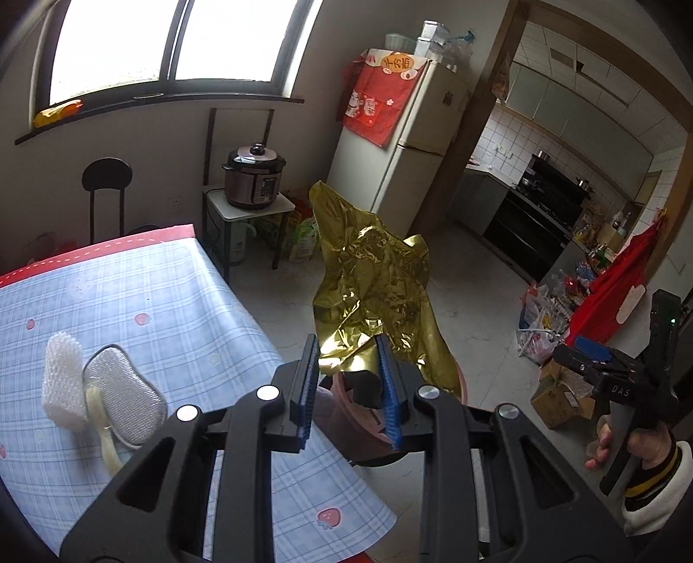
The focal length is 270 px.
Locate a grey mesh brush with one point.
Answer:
(119,381)

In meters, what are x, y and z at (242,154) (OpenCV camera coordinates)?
(-0.456, -0.541, 1.019)

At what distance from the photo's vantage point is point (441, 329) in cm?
159.3

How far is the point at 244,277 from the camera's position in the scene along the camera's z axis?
141.9 cm

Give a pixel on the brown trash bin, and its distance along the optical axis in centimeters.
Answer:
(342, 422), 37.8 centimeters

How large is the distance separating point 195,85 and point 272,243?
1.025 meters

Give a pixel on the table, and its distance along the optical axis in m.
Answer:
(143, 303), 0.338 m

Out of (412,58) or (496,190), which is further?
(496,190)

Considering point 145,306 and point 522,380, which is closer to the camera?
point 145,306

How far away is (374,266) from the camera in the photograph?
145 millimetres

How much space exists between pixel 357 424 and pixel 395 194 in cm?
133.4

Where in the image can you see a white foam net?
(63,381)

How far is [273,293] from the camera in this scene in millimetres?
1407

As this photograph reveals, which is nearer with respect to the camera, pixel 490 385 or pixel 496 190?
pixel 490 385

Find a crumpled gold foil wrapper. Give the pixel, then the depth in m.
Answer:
[375, 299], 0.137 m

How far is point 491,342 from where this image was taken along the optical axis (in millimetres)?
1640

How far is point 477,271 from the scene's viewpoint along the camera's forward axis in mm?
2333

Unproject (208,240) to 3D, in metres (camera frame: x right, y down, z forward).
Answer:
(-0.830, -0.223, 1.443)

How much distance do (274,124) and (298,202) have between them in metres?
0.532

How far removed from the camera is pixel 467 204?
2.859 meters

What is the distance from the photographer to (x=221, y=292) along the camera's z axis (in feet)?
1.283

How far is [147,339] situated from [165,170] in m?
1.133
